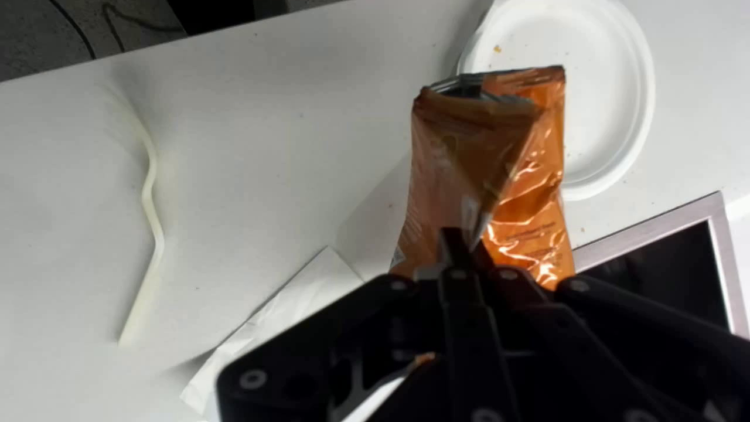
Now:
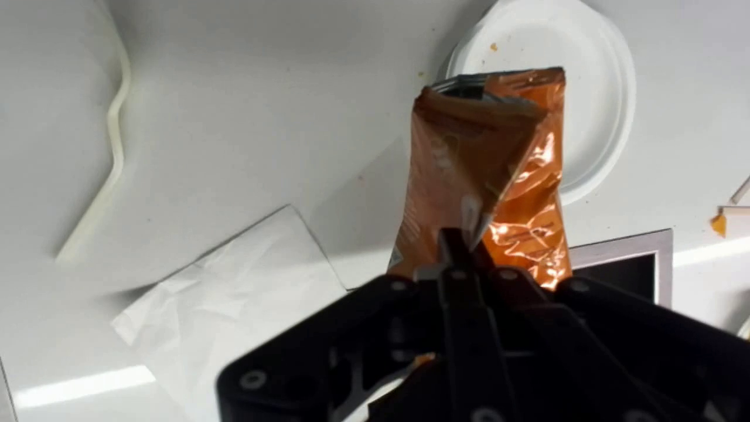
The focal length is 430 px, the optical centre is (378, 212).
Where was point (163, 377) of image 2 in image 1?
out of view
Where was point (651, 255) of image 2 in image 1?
[705, 222]
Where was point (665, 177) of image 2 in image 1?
[701, 140]
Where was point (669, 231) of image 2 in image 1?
[717, 193]
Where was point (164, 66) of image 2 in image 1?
[185, 138]
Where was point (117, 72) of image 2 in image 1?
[144, 153]
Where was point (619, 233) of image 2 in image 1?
[665, 207]
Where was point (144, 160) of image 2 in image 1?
[182, 232]
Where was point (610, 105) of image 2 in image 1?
[629, 80]
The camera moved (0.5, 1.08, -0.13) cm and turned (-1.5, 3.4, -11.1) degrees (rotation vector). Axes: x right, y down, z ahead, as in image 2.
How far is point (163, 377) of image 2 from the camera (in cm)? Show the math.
In image 1: out of view, so can't triangulate
Depth by eye ≈ 25.9 cm
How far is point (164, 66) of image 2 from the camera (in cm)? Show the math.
In image 1: (185, 138)
Lens distortion: small
Without the rotation = (185, 138) rotated by (1.5, -3.4, 11.1) degrees = (172, 85)
Parallax in y = 85 − 66 = 19 px
Pixels from centre = 85 − 212 = -127 px
Depth = (focal length × move down − pixels from centre × move ahead) ÷ parallax = (430 × 1.08 − (-127) × (-0.13)) ÷ 19 = (464.4 − 16.51) ÷ 19 = 447.89 ÷ 19 = 23.6 cm
